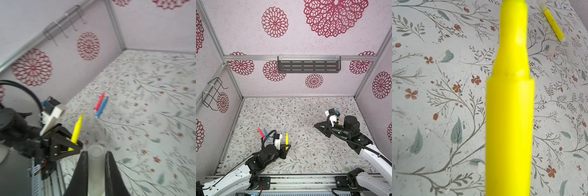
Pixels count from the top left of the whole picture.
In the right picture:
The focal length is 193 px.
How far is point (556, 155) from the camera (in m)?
0.310
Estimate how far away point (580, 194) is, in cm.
30.1
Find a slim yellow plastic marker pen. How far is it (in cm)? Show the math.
Location: (508, 134)
Opposite edges: (486, 122), (532, 123)
Apparent size = √((532 - 486)² + (123 - 122)²) = 46 px
Actual size ≈ 1.4 cm
Depth = focal length × actual size / apparent size = 193 × 1.4 / 46 = 5.9 cm
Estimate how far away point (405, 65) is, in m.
0.233
